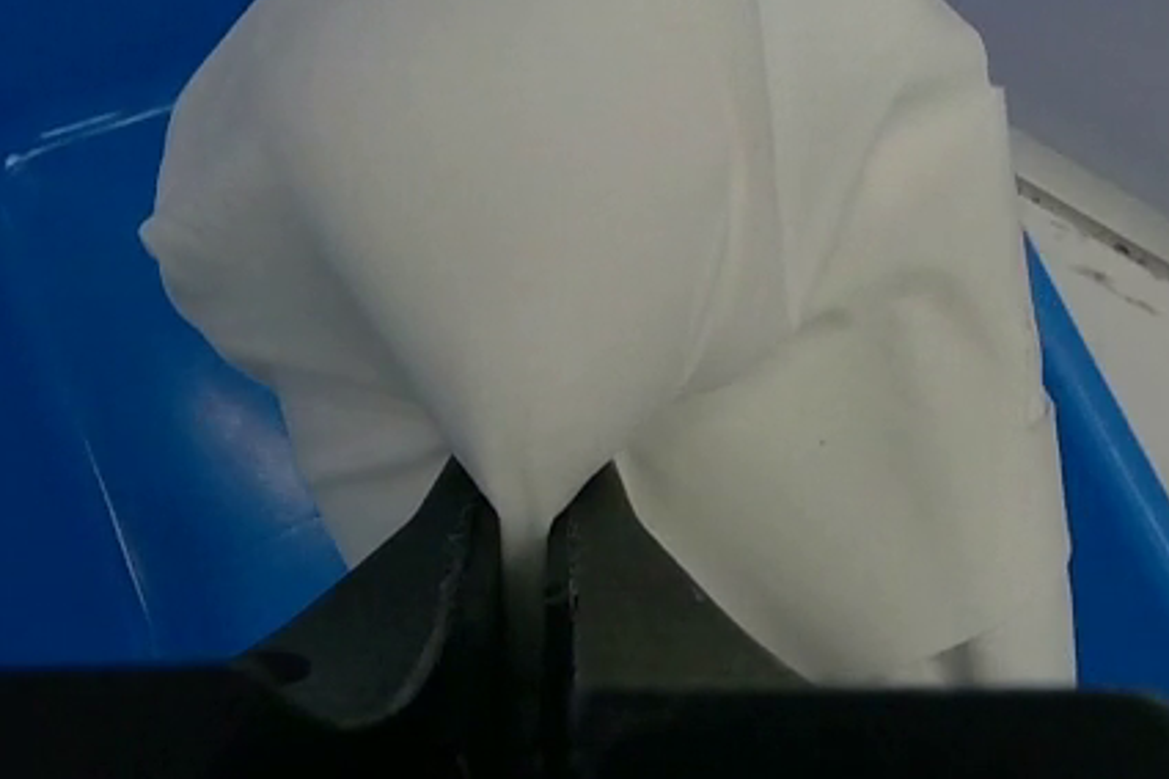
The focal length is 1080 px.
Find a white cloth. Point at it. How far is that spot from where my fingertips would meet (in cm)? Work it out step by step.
Where the fingertips would meet: at (557, 439), depth ≈ 14.8 cm
White cloth: at (628, 141), depth ≈ 11.8 cm
Forward = object depth - fingertip depth = 11.8 - 14.8 = -3.0 cm
Right of the fingertips ≈ 0.9 cm
Down from the fingertips ≈ -3.8 cm
Straight-line distance = √(forward² + right² + down²) = √((-3.0)² + 0.9² + (-3.8)²) = 4.9 cm
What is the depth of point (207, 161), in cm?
13.2
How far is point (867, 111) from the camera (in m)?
0.139
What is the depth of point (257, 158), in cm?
12.4
